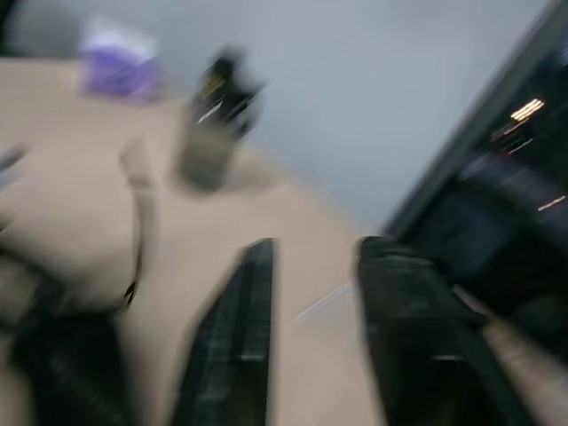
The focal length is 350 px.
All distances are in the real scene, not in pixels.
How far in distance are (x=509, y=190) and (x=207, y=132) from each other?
0.79 m

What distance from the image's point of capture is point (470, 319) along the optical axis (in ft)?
0.21

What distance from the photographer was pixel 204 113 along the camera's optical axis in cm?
46.4

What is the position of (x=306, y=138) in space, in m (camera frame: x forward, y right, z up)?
(0.843, 0.065, 0.178)

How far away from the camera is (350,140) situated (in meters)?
0.81

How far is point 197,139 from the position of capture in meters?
0.48

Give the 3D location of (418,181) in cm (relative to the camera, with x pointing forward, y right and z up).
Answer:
(78.0, 31.2, 7.0)

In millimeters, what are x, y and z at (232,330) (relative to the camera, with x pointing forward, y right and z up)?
(64, -9, -22)

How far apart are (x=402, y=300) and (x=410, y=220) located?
2.598ft

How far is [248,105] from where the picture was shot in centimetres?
45.2

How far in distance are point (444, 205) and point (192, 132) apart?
2.373 ft

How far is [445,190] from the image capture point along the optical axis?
2.611 ft

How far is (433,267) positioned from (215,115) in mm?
424

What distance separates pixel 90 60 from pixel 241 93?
328 millimetres

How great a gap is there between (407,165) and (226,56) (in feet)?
1.64

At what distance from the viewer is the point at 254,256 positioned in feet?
0.28

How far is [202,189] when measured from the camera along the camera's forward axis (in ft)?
1.68

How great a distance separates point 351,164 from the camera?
2.699 feet
